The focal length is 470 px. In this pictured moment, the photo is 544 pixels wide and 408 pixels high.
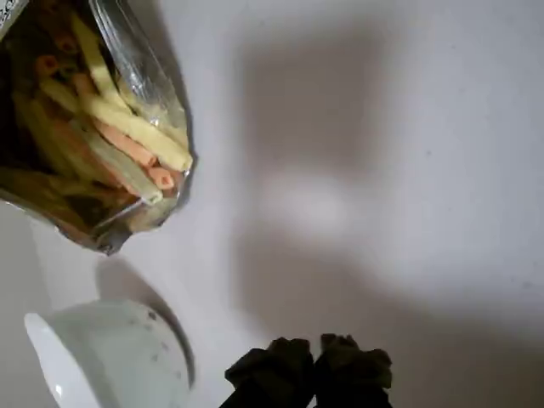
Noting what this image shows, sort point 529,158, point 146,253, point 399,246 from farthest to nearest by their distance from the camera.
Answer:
point 146,253 > point 399,246 > point 529,158

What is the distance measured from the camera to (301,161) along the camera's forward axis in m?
0.15

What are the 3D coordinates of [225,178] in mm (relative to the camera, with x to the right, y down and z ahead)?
(-32, -9, 182)

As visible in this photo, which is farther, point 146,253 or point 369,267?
point 146,253

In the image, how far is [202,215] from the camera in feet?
0.66

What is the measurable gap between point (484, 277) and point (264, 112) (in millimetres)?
90

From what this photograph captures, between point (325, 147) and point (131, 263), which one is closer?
point (325, 147)

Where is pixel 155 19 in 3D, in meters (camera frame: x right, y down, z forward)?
(-0.065, -0.079, 0.177)

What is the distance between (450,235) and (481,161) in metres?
0.03

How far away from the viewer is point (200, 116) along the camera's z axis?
0.18 metres

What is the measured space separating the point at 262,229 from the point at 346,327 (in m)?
0.05

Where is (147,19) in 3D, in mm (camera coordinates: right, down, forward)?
(-70, -80, 181)

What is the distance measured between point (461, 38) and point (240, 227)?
116 millimetres

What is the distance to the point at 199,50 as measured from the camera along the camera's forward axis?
0.548 ft

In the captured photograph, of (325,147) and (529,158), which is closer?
(529,158)

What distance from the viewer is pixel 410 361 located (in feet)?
0.51

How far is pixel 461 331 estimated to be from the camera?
13.8cm

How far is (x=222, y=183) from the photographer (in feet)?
0.61

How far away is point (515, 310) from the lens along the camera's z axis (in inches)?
4.86

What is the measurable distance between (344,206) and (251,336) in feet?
0.31

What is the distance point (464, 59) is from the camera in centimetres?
10.8

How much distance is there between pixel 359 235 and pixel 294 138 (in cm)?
3.8

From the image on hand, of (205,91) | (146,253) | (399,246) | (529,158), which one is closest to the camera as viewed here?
(529,158)
